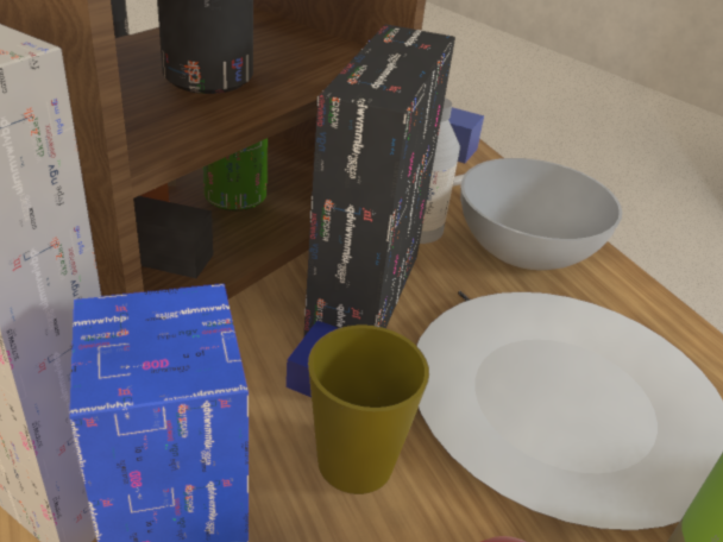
Can you tell how far the spot at pixel (112,506) is from the camera? I need it in centimetres. The camera sees the spot at pixel (112,506) at a depth of 30.0 cm.
Can you tell how far the spot at pixel (95,239) is from the camera? I need it in centimetres. The camera sees the spot at pixel (95,239) at a depth of 51.4 cm.
Can you tell how far the cup located at (368,380) is from the camera? I need it in centimetres. The camera sees the cup located at (368,380) at a depth of 49.3 cm.
Can you tell how far the spot at pixel (571,308) is from the camera? I need it in centimetres. The camera sees the spot at pixel (571,308) at a depth of 64.3 cm.
Can you tell how far the block located at (173,237) is from the camera? I need it in centimetres. The camera sees the block located at (173,237) at a depth of 60.2 cm.
Can you tell how far the spot at pixel (45,385) is from the camera? I need it in centimetres. The camera sees the spot at pixel (45,385) at a depth of 34.3 cm.
i need the depth for the box located at (161,422)
I need it in centimetres. From the lens, the box located at (161,422) is about 27.8 cm away.
Which one is closer up, the spot at pixel (390,301) or the spot at pixel (714,168)? The nearer to the camera, of the spot at pixel (390,301) and the spot at pixel (714,168), is the spot at pixel (390,301).
